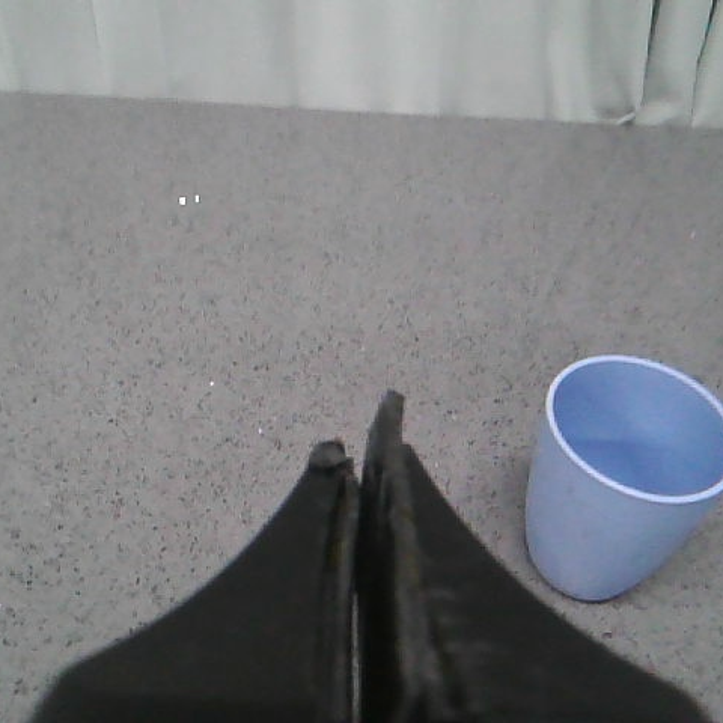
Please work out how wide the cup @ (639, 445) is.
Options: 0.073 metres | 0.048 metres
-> 0.073 metres
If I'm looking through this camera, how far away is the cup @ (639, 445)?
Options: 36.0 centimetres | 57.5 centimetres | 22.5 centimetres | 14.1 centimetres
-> 36.0 centimetres
